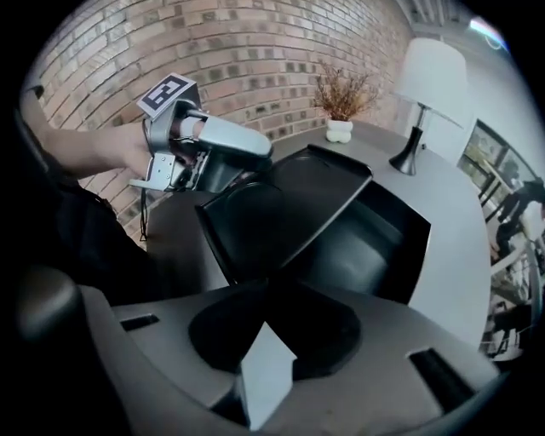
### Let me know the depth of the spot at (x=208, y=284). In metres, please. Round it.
roughly 0.18 m

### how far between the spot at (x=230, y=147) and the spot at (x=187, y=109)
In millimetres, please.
roughly 75 mm

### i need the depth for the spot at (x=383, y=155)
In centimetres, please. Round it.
roughly 34 cm

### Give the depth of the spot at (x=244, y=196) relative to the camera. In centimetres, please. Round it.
roughly 18 cm

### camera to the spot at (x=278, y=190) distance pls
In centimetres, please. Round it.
roughly 18 cm

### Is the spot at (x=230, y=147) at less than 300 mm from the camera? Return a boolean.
true

